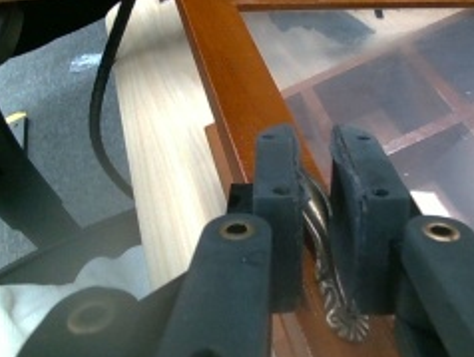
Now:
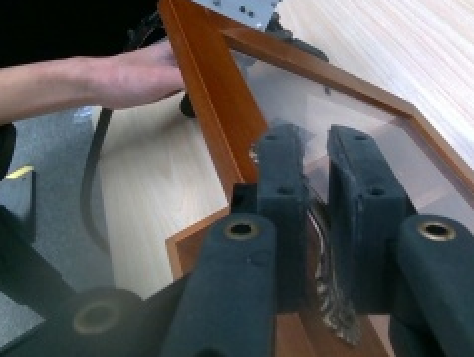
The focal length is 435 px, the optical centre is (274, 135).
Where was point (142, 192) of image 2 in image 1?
[165, 95]
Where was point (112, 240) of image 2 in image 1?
[130, 144]
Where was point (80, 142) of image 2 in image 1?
[77, 91]
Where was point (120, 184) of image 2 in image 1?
[139, 87]
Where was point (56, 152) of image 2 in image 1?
[51, 100]
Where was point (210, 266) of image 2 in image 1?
on the gripper
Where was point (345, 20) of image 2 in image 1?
out of view
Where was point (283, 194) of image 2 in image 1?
on the gripper
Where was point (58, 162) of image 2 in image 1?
[53, 110]
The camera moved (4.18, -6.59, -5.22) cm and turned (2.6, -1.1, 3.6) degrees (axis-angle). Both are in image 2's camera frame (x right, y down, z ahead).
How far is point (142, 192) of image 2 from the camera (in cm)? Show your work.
Same point in image 1: (165, 95)
Lens distortion: small
Without the rotation = (165, 95) rotated by (-2.6, 1.1, -3.6) degrees = (172, 122)
Shift in y = 122 − 192 = -70 px
Pixels from centre = 122 − 135 = -13 px
Depth = (focal length × move down − pixels from centre × move ahead) ÷ shift = (435 × (-6.59) − (-13) × (-5.22)) ÷ (-70) = (-2866.65 − 67.86) ÷ (-70) = -2934.51 ÷ (-70) = 41.9 cm
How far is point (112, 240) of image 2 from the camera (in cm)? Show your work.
Same point in image 1: (130, 144)
Lens distortion: small
Without the rotation = (130, 144) rotated by (-2.6, 1.1, -3.6) degrees = (140, 172)
Shift in y = 172 − 240 = -68 px
Pixels from centre = 172 − 135 = 37 px
Depth = (focal length × move down − pixels from centre × move ahead) ÷ shift = (435 × (-6.59) − 37 × (-5.22)) ÷ (-68) = (-2866.65 − (-193.14)) ÷ (-68) = -2673.51 ÷ (-68) = 39.3 cm
